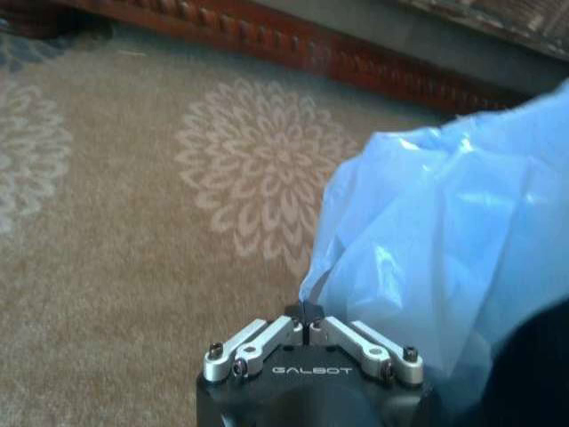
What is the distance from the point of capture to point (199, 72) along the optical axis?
708 mm

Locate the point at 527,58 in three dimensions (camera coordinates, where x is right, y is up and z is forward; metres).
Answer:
(0.631, 0.313, 0.766)

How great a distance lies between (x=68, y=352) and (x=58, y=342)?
0.050ft

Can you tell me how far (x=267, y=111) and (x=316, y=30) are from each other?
178 millimetres

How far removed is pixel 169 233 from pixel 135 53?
40.5 cm

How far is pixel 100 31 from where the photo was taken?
674mm

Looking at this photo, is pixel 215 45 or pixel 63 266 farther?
pixel 215 45

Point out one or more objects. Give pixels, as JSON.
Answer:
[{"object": "bag", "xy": [444, 241]}]

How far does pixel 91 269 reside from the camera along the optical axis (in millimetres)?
395

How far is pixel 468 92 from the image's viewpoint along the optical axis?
2.654 feet

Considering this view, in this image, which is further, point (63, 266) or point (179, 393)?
point (63, 266)

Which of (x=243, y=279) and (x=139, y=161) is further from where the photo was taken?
(x=139, y=161)

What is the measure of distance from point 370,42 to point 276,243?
1.461ft

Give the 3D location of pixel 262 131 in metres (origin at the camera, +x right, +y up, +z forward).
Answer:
(-0.062, 0.146, 0.667)

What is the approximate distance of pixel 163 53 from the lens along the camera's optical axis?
70.2 centimetres

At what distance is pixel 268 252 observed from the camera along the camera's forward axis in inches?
19.76

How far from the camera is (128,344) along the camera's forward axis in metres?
0.363

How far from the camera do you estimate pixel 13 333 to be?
1.091 ft
